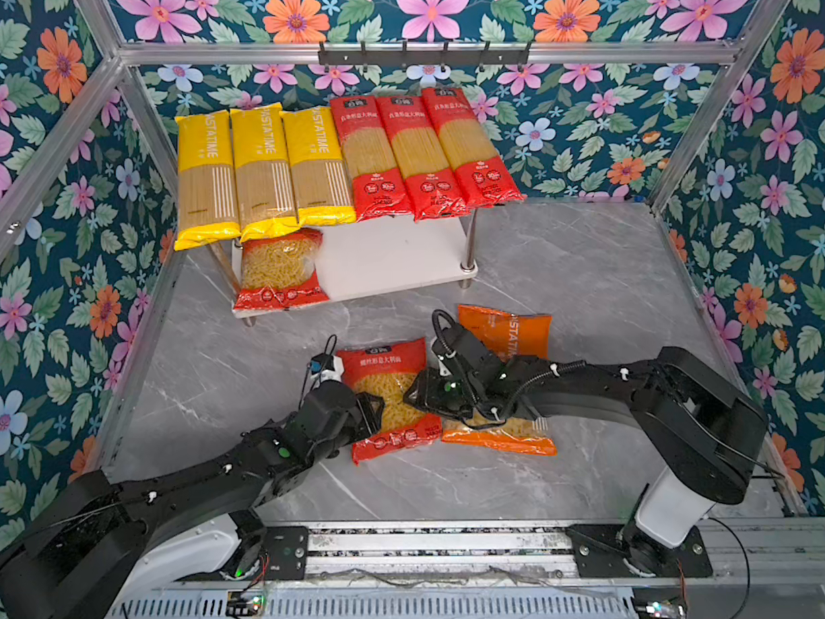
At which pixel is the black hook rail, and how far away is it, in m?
(362, 58), 0.936 m
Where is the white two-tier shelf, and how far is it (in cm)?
(359, 260), 102.4 cm
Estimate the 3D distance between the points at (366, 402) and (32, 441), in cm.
52.7
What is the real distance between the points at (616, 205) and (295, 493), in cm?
98.0
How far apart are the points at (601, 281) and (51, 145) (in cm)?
106.4
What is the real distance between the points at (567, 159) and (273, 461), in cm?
92.6
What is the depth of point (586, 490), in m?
0.819
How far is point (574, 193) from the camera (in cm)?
125.6
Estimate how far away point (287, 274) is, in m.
0.975
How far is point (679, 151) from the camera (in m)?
1.141
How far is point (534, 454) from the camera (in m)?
0.832
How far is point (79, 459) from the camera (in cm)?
88.2
